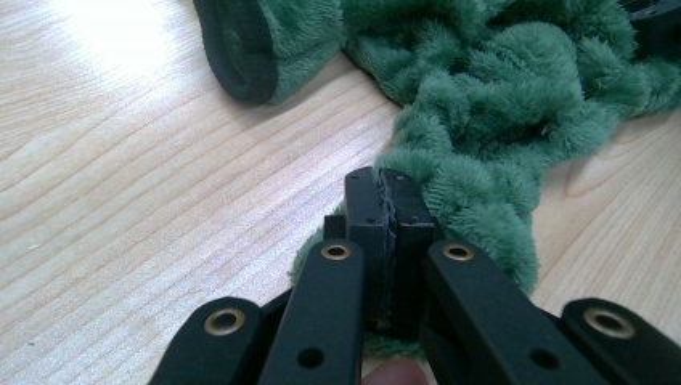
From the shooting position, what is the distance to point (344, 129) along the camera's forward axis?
13.2 cm

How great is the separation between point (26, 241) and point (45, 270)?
11 millimetres

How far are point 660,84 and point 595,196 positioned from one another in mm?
61

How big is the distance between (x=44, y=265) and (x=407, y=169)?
0.330 ft

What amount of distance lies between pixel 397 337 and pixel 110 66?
0.136 meters

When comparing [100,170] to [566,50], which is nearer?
[100,170]

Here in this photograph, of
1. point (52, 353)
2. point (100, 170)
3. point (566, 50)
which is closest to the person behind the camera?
point (52, 353)

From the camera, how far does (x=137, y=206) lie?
10.4 cm

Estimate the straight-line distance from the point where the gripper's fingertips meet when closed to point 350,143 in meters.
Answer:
0.028

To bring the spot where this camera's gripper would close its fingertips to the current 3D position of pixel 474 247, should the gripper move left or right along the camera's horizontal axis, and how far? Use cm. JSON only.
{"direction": "right", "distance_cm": 1.8}

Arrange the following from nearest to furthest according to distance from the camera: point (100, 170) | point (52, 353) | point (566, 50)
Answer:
point (52, 353)
point (100, 170)
point (566, 50)

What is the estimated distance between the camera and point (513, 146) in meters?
0.128

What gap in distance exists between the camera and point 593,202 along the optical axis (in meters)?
0.135

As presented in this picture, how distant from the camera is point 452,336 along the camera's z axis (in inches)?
2.54

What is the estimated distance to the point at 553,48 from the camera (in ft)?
0.411

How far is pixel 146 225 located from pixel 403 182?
0.246 ft

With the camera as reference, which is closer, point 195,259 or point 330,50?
point 195,259

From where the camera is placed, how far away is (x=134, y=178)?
108mm

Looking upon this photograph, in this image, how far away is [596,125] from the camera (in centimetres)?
12.7

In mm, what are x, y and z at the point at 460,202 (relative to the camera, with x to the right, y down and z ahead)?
(31, 3, 91)

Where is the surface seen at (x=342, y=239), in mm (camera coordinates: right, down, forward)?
(0, 10, 75)

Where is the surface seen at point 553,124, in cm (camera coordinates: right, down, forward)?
(7.8, -2.5, 12.7)

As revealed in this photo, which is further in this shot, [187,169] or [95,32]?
[95,32]

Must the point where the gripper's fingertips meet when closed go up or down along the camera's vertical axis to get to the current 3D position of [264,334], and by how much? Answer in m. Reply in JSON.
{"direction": "down", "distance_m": 0.023}

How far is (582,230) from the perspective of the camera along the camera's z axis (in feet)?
0.418

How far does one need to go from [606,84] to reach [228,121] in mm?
147

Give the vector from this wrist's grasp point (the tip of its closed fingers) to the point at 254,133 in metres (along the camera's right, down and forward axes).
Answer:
(-0.041, -0.023, 0.013)
